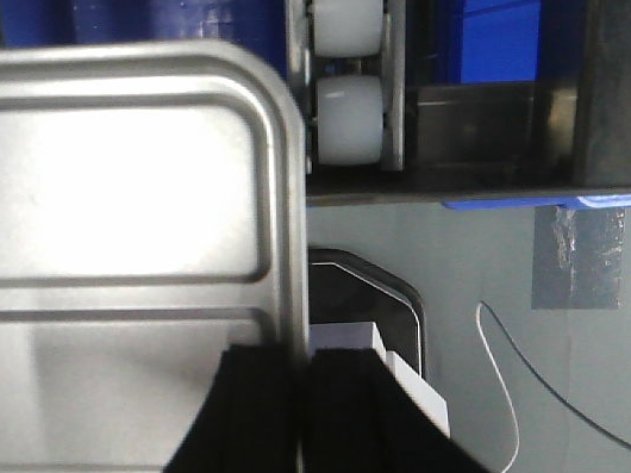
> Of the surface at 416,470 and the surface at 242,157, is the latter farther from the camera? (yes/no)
Yes
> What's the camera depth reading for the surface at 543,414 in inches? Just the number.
36.2
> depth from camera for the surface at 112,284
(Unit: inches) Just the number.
4.2
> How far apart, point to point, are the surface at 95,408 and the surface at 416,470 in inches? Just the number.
2.7
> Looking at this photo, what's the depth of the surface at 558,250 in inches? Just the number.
35.8
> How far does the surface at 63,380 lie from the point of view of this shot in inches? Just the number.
4.5
